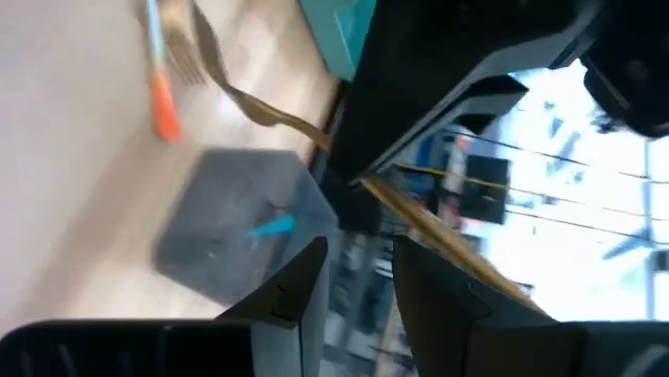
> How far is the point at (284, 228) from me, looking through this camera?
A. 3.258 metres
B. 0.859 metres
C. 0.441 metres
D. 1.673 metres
C.
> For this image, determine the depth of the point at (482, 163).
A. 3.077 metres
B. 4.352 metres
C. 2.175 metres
A.
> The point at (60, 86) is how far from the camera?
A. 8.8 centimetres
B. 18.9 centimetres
B.
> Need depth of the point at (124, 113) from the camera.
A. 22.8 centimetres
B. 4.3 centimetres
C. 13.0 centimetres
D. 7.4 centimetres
A.
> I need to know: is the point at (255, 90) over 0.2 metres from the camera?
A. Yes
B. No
A.
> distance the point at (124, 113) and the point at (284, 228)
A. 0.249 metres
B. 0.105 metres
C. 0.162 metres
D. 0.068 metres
A.
